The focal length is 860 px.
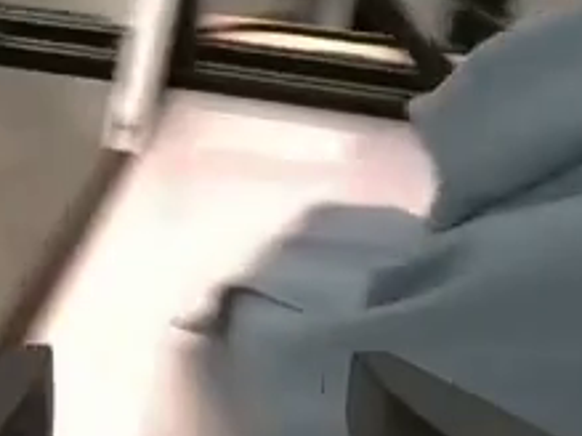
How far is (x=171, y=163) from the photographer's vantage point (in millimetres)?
616

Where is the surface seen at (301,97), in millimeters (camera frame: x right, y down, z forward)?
(6, -96, 703)

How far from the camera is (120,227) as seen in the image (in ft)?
1.774

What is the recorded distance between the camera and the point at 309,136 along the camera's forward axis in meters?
0.668

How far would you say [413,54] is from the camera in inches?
26.72

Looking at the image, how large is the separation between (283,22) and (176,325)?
1.217 feet

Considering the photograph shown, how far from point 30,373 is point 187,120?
1.931 feet

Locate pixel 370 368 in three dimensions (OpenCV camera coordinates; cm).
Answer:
(0.9, 1.7, 10.3)

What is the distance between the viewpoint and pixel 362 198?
602 mm

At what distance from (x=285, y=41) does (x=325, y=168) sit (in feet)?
0.526

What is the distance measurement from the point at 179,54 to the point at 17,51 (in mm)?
142

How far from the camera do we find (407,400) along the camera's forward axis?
0.093m

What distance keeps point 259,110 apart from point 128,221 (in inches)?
7.48

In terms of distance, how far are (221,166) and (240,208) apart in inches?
2.20

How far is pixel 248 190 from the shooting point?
0.596 meters

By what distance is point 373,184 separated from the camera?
0.622 m

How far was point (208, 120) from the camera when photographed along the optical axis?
26.45 inches

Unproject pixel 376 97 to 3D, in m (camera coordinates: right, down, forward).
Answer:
(0.062, -0.093, 0.695)
